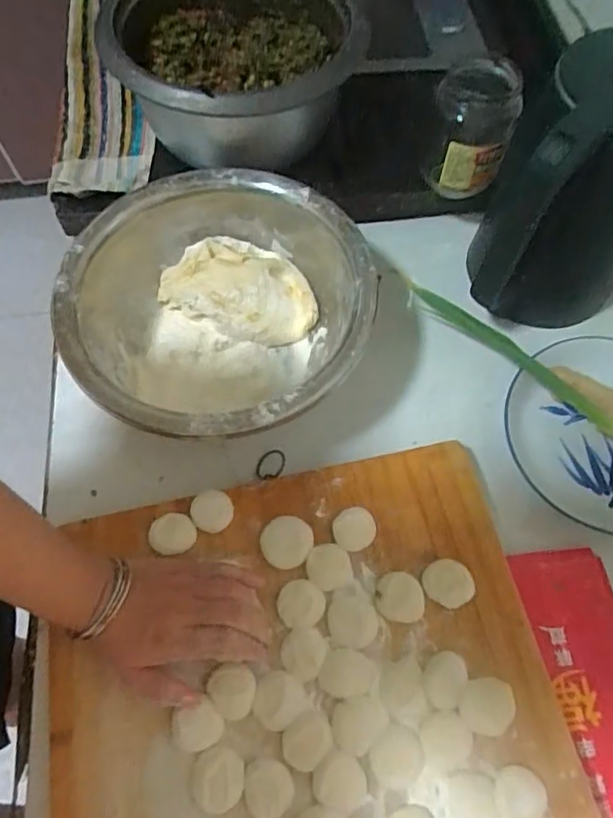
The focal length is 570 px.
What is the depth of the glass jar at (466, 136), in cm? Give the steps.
Edges: (486, 55), (462, 200)
Actual size: about 14.3 cm
Size in the image = sqrt((486 - 462)^2 + (200 - 55)^2) = 147 px
Depth = focal length * actual size / size in the image = 570 * 14.3 / 147 = 55.4 cm
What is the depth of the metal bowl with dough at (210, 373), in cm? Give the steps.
Edges: (51, 298), (379, 298)
Actual size: about 30.6 cm
Size in the image = 379 - 51 = 328 px
Depth = focal length * actual size / size in the image = 570 * 30.6 / 328 = 53.2 cm
